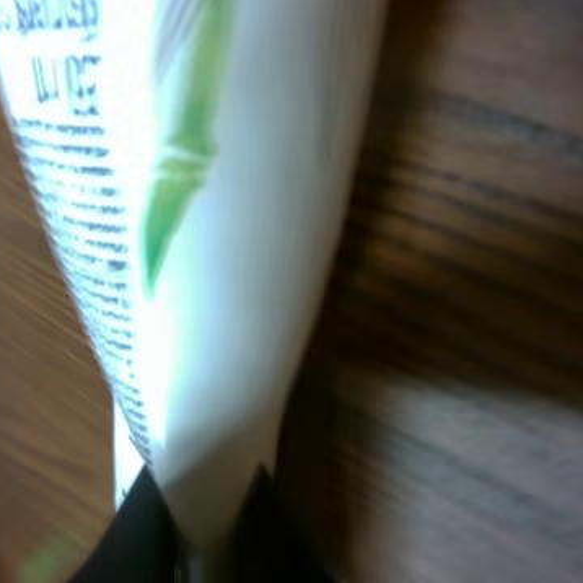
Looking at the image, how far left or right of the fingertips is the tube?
0.4 cm to the left.
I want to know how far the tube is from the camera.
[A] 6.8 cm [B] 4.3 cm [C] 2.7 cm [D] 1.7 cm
[A]
